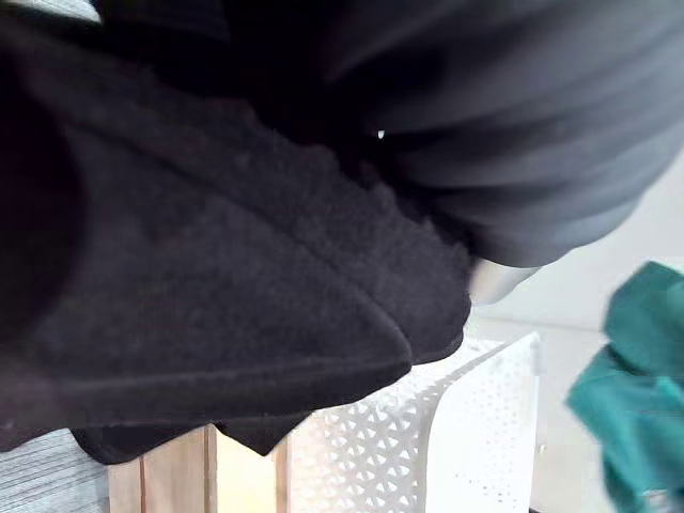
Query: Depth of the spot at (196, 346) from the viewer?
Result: Roughly 6.4 centimeters from the viewpoint.
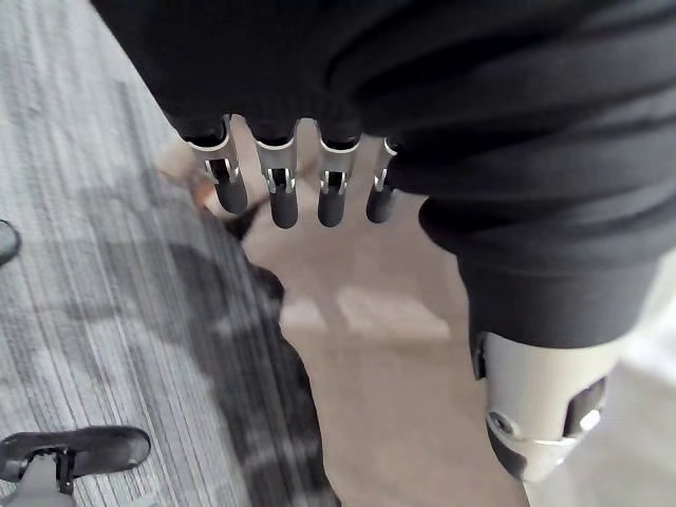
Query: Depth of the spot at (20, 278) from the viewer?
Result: Roughly 43.6 centimeters from the viewpoint.
